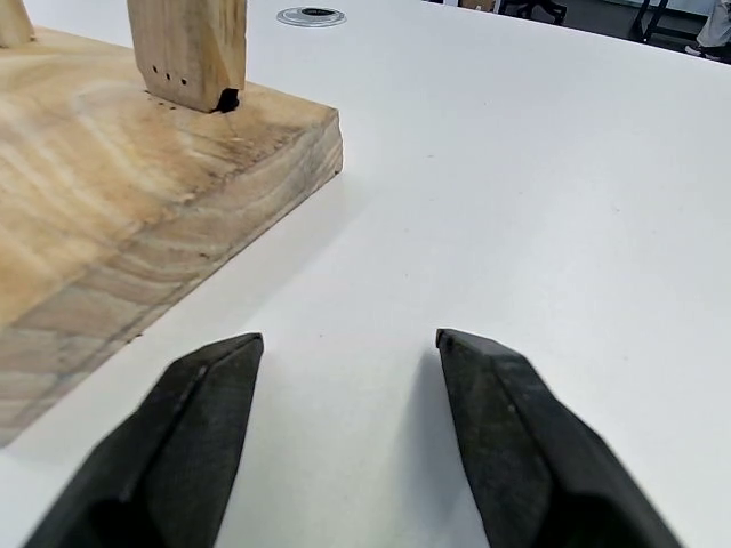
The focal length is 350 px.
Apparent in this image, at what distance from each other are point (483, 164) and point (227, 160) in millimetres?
123

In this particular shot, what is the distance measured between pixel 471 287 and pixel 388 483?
73 millimetres

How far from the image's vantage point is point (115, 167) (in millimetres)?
119

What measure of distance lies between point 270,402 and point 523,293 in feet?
0.308

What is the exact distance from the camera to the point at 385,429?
9.4 cm

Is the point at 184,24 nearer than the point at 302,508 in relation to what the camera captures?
No

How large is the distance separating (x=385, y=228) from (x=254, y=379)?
0.085m

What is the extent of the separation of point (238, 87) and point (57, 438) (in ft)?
0.461

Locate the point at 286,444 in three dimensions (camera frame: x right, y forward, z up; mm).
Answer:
(-19, 91, -37)

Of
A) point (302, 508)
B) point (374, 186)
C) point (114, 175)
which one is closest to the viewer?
point (302, 508)

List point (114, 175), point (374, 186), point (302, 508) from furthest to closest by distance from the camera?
point (374, 186) → point (114, 175) → point (302, 508)

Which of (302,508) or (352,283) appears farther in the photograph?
(352,283)

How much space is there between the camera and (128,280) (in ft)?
0.329

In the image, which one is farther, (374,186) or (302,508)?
(374,186)

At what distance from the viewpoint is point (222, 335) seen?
0.364ft

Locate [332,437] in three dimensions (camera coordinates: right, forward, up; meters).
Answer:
(-0.007, 0.092, -0.036)

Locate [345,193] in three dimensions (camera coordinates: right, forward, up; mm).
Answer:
(-6, 160, 51)

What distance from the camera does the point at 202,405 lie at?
0.066 meters

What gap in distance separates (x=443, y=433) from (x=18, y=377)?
0.353 feet

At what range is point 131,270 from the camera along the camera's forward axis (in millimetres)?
100

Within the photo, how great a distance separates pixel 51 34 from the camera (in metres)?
0.212

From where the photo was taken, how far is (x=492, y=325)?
0.116 metres

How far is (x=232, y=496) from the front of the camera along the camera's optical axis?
83 millimetres
